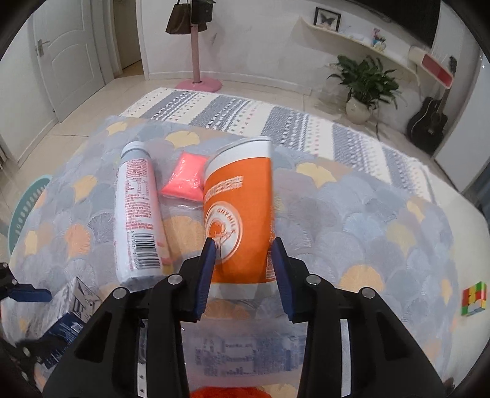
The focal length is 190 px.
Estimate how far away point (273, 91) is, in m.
1.26
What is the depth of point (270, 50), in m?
1.07
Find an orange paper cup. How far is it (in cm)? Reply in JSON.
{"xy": [239, 211], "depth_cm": 12.9}
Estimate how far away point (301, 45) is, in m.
0.97
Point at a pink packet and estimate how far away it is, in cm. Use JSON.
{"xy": [186, 177], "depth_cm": 19.9}
